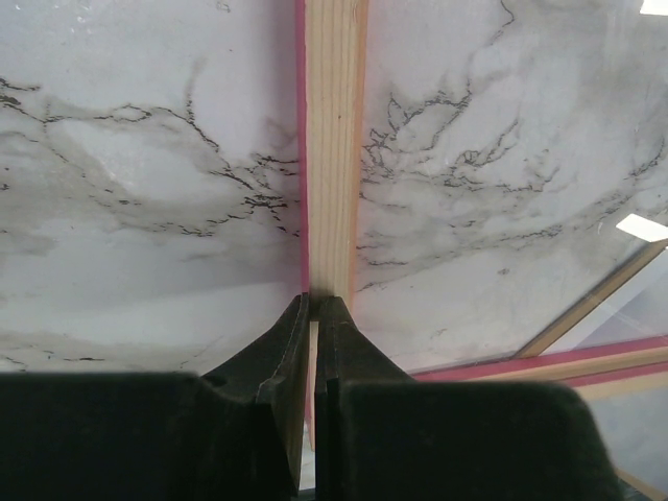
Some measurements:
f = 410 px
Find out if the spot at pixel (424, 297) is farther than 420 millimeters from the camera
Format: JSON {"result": false}
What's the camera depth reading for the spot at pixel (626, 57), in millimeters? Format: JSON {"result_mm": 152}
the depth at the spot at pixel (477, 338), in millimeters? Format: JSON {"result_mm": 210}
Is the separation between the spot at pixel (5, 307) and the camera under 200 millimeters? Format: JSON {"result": true}
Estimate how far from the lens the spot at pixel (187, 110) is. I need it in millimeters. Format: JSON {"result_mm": 126}
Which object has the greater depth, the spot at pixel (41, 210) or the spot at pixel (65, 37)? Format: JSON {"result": "spot at pixel (41, 210)"}
